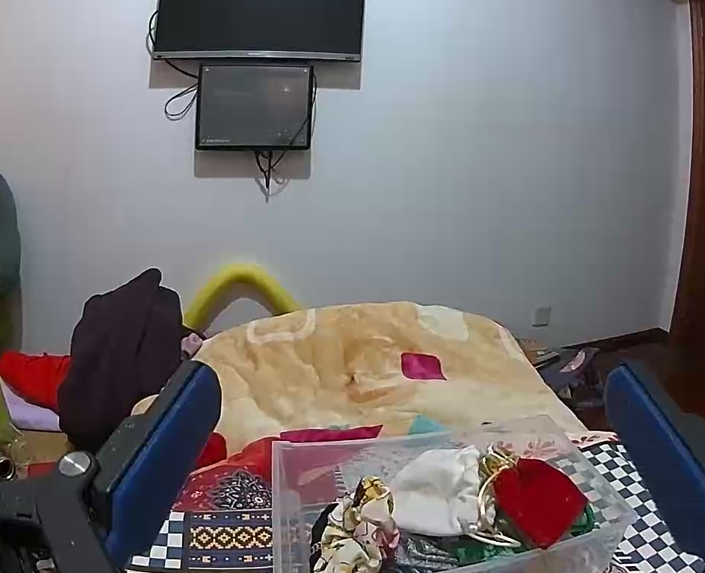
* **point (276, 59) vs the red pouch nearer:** The red pouch.
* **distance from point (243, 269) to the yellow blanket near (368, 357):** 0.86 m.
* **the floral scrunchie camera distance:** 0.27 m.
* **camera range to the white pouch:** 0.32 m.
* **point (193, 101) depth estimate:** 1.47 m.
